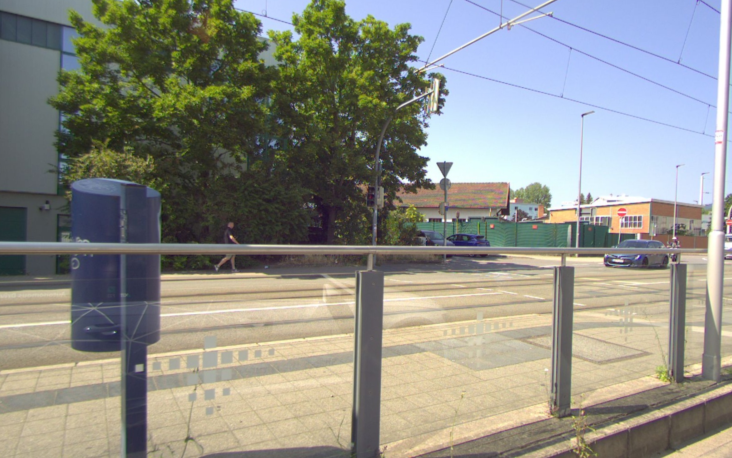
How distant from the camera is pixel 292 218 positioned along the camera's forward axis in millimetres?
17146

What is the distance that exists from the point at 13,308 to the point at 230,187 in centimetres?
1013

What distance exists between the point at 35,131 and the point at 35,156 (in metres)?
0.96

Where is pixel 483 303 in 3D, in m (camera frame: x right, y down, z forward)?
(2.11, 1.29, 8.11)

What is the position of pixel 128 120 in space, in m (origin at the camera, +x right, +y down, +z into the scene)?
(-7.80, -3.42, 14.49)

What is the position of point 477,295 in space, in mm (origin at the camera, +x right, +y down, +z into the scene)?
(2239, 1283, 9052)

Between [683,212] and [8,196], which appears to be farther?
[683,212]

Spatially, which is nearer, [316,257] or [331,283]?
[331,283]

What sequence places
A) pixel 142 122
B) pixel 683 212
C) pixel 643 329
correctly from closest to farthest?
pixel 643 329, pixel 142 122, pixel 683 212

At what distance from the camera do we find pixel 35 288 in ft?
30.4

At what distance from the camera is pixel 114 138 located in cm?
1535

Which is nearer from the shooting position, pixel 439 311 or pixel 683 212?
pixel 439 311

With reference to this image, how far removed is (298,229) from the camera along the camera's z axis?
17.6 metres

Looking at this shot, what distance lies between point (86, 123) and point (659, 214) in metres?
60.3

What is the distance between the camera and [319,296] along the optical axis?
8.18 metres

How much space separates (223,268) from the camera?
587 inches

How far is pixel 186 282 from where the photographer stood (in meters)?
11.0

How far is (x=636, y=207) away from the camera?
2095 inches

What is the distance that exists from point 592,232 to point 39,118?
33.0 metres

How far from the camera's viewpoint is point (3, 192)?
1729 cm

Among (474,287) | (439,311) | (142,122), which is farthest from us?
(142,122)

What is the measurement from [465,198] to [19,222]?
1600 inches

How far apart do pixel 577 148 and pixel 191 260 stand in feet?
85.5
